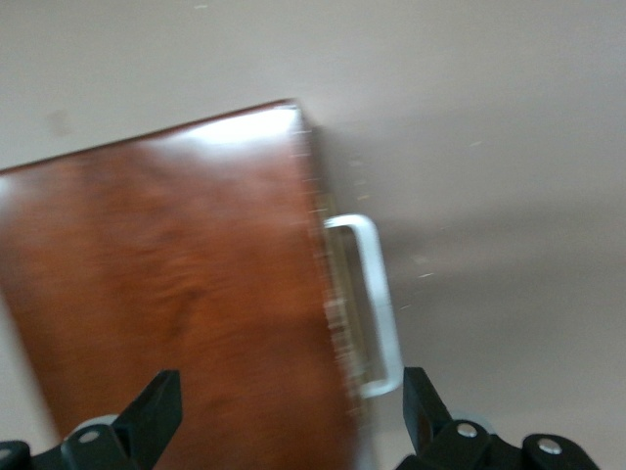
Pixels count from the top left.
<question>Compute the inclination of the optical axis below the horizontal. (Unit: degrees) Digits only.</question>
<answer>77</answer>
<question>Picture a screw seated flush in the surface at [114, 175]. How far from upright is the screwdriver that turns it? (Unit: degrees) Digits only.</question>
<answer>1</answer>
